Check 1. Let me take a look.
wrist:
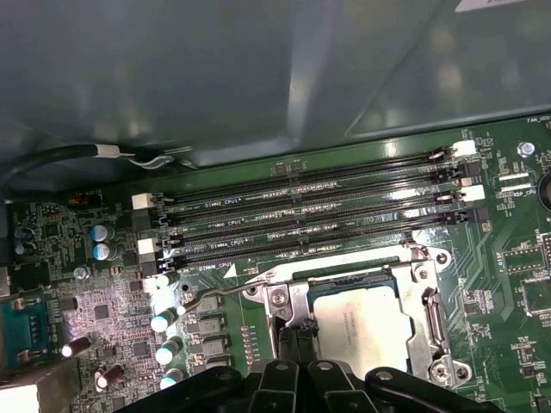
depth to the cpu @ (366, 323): 15.9 cm
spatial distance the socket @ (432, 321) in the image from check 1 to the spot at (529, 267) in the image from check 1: 5.8 cm
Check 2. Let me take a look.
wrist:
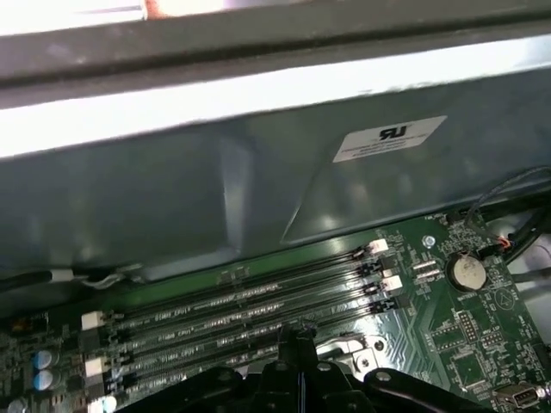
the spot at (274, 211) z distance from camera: 13.2 cm
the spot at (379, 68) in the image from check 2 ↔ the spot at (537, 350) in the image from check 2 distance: 21.9 cm
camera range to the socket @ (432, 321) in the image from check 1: 16.1 cm
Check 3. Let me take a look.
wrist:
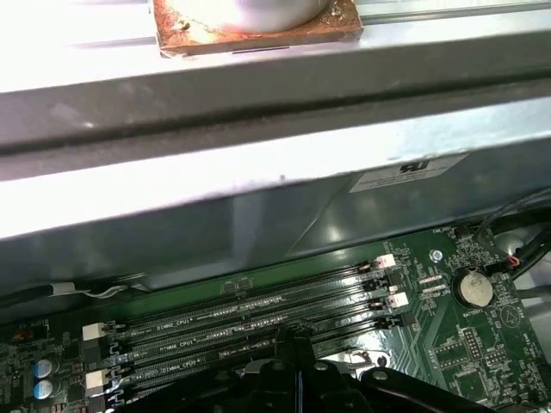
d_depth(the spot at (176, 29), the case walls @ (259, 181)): 20.2 cm
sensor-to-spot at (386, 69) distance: 4.9 cm
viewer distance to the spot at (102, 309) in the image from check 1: 16.8 cm
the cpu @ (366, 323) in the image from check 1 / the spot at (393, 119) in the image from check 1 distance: 9.3 cm
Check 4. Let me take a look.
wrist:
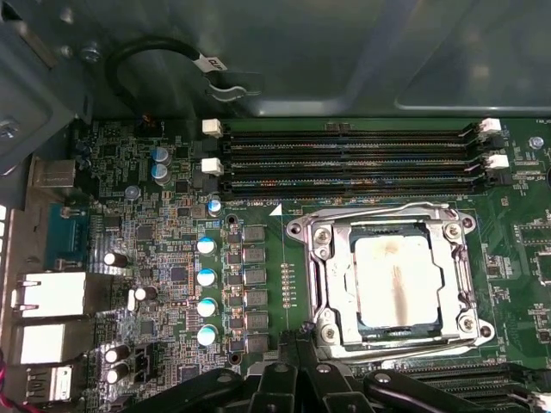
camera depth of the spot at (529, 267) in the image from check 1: 16.9 cm
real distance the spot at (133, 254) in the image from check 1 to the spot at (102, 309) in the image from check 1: 3.1 cm
